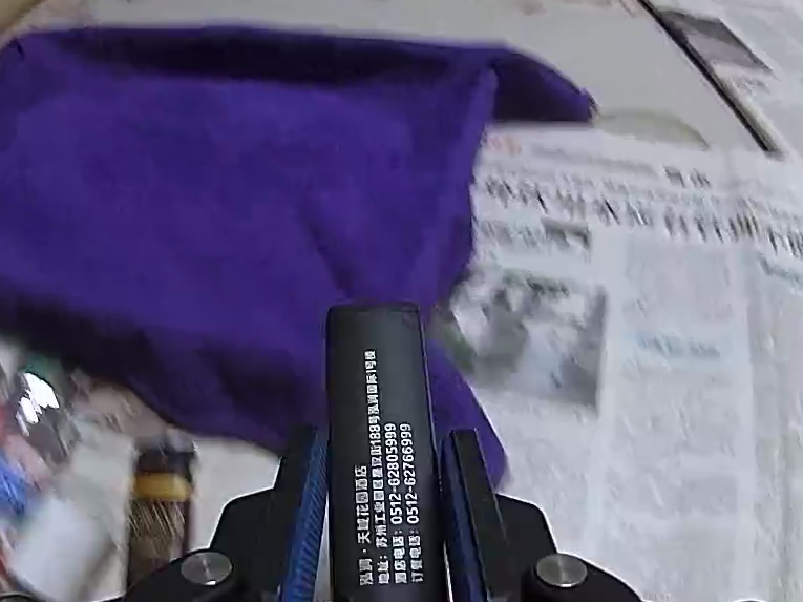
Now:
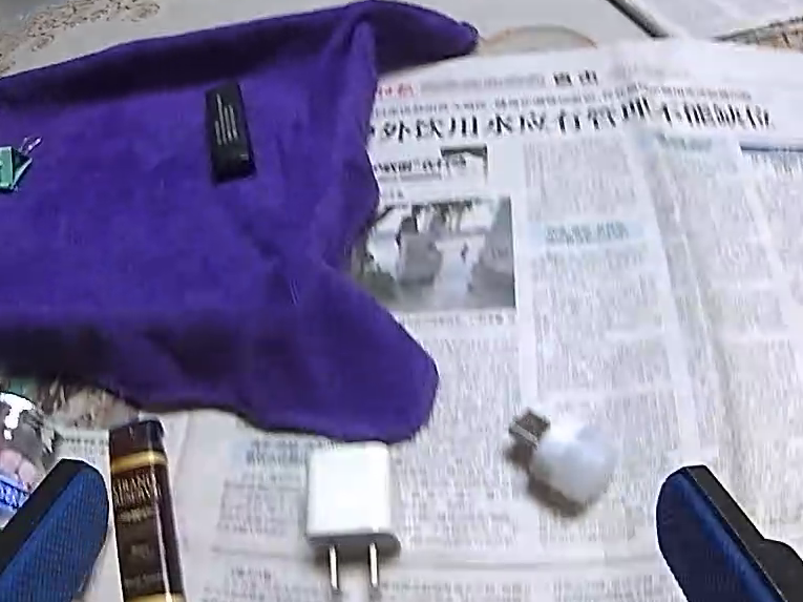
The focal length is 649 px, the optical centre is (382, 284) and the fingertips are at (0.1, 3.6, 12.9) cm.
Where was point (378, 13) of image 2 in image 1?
[507, 62]
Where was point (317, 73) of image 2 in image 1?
[427, 107]
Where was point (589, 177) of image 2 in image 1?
[690, 286]
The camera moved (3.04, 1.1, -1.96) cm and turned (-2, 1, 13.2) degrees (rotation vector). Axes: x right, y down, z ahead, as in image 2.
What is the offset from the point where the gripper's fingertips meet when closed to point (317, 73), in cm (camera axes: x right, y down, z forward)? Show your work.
Match in image 1: (427, 107)
Lens distortion: small
Without the rotation = (427, 107) rotated by (2, -1, -13.2) degrees = (372, 78)
Parallax in x = 372 − 317 = 55 px
Pixels from centre = 372 − 382 = -10 px
Depth = (focal length × move right − pixels from centre × move ahead) ÷ parallax = (649 × 3.04 − (-10) × (-1.96)) ÷ 55 = (1972.96 − 19.6) ÷ 55 = 1953.36 ÷ 55 = 35.5 cm
Right of the camera ≈ -3.7 cm
Down from the camera ≈ -12.0 cm
Offset = (right, down, depth) − fingertips = (-3.7, -12.0, 35.5) − (0.1, 3.6, 12.9) = (-3.8, -15.6, 22.6) cm
Between the fingers? no
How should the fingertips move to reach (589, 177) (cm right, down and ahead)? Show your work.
Match in image 1: (690, 286)
Lens distortion: too large to triangulate
Estimated depth ≈ 28.0 cm
Right of the camera ≈ 9.3 cm
Down from the camera ≈ -4.8 cm
Offset = (right, down, depth) − fingertips = (9.3, -4.8, 28.0) − (0.1, 3.6, 12.9) = (9.2, -8.4, 15.1) cm
Between the fingers? no
